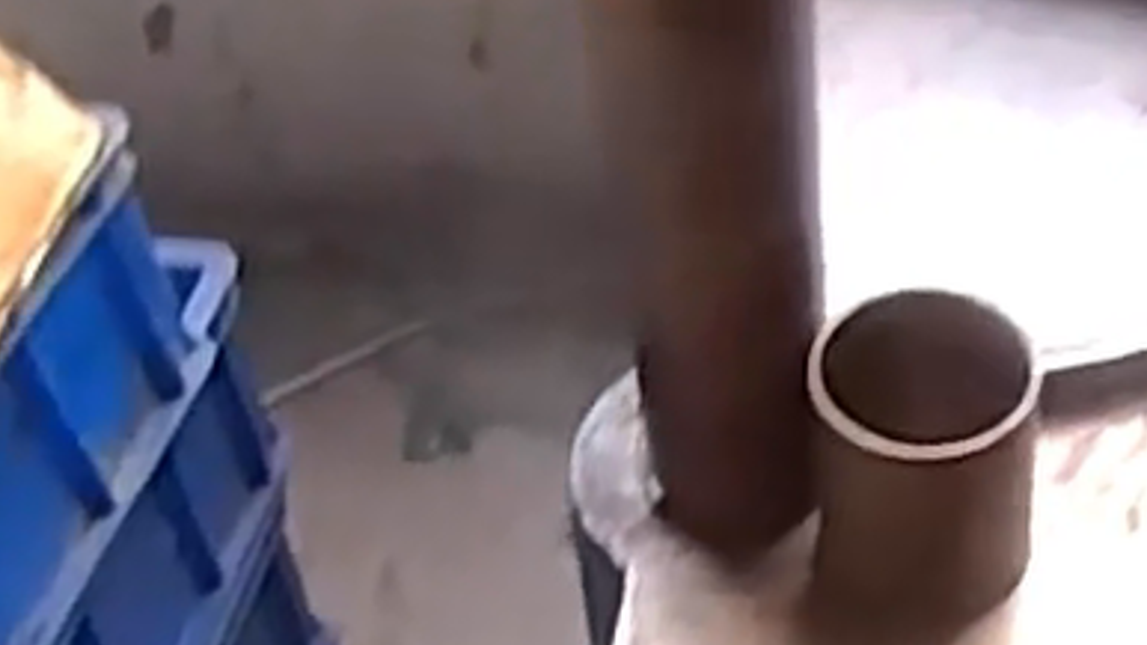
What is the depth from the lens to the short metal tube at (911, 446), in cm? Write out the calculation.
Edges: (920, 288), (920, 644)
Physical size across the view ≈ 11.1 cm
Size in pixels = 644 − 288 = 356 px
Focal length ≈ 2000 px
Distance from the camera = focal length × physical size ÷ size in pixels = 2000 × 11.1 ÷ 356 = 62.4 cm
